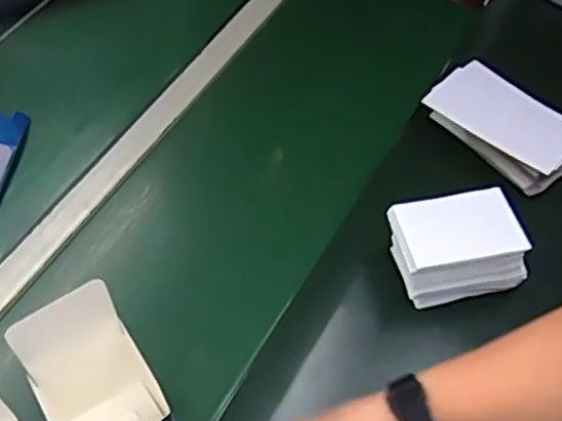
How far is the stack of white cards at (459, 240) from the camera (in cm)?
64.7
